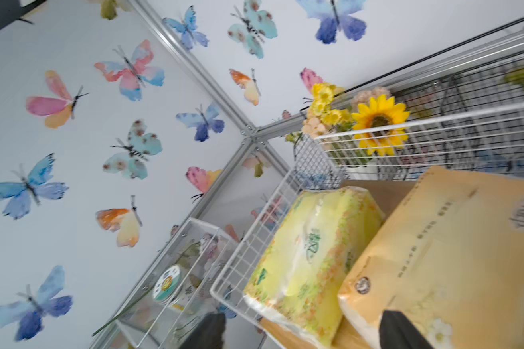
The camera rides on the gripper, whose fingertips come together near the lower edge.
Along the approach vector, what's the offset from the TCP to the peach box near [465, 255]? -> 5.3 centimeters in the pointing direction.
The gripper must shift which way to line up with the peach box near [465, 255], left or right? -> Right, as far as I can tell.
